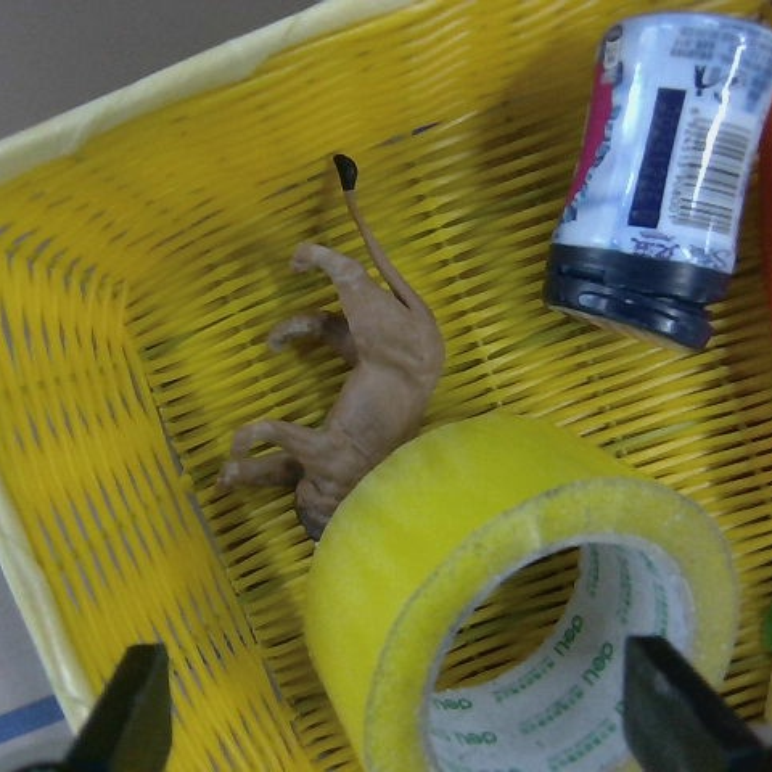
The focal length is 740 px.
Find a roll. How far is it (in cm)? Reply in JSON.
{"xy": [496, 491], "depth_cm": 17.6}
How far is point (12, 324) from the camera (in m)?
0.204
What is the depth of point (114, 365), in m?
0.232
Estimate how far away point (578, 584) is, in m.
0.245
